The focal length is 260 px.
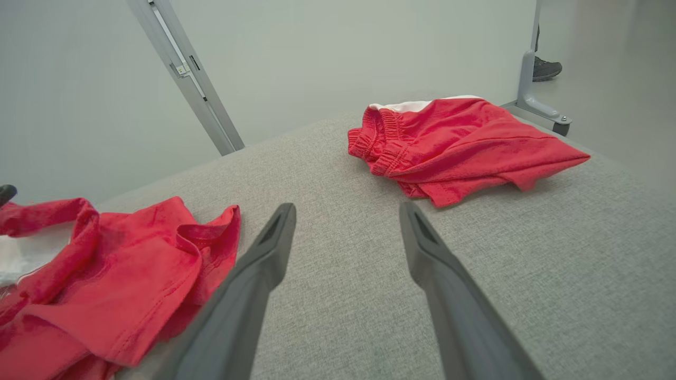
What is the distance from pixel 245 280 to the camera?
0.070 metres

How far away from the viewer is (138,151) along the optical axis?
0.685 metres

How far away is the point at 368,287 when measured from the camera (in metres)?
0.181

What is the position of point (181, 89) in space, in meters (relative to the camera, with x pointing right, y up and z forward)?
(-0.386, 0.251, 0.640)

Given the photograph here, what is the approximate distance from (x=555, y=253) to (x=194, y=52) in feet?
2.475

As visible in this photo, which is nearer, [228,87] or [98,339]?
[98,339]

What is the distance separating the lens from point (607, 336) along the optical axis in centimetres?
12.9

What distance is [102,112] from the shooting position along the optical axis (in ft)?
2.021

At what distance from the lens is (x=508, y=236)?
0.185m

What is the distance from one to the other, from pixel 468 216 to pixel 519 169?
0.176 feet

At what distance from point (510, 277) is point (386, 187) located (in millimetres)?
124

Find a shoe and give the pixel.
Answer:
(546, 68)

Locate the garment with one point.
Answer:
(105, 274)

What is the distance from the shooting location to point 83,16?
1.685ft

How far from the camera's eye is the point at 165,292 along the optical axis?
0.570 ft

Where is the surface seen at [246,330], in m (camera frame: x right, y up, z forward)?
(-0.021, -0.034, 0.061)

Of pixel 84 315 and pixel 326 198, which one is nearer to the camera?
pixel 84 315

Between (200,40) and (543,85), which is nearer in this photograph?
(200,40)

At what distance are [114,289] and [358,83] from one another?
28.06 inches
